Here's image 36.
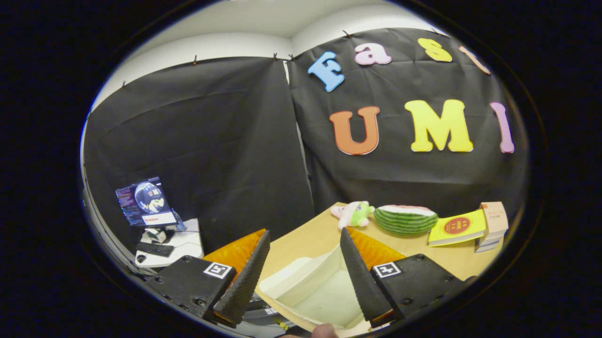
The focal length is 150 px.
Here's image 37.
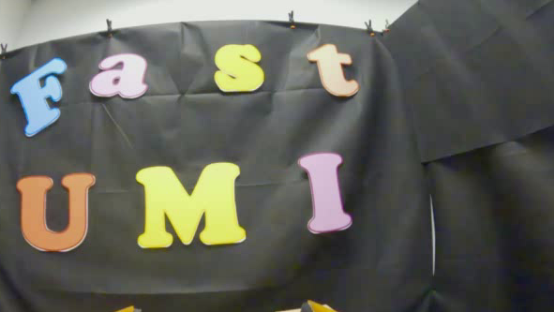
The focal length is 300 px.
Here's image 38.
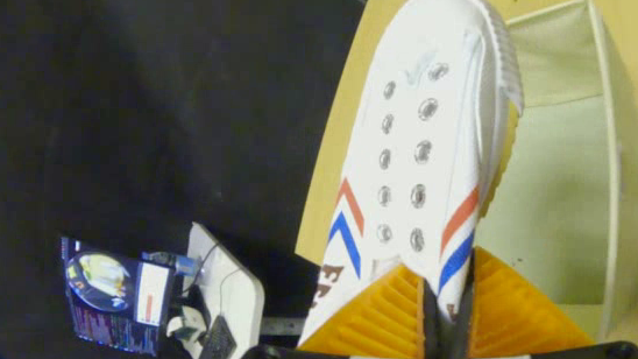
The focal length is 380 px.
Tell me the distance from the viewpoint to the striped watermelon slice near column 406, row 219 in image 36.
It's 46.7 cm away.
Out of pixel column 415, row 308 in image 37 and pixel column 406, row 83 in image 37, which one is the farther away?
pixel column 406, row 83 in image 37
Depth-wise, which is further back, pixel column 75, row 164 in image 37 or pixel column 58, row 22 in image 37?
My answer is pixel column 58, row 22 in image 37.
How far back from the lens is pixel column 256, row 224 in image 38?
133.0 cm or so.
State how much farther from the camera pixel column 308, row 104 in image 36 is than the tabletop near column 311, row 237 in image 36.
My estimate is 26.3 cm.
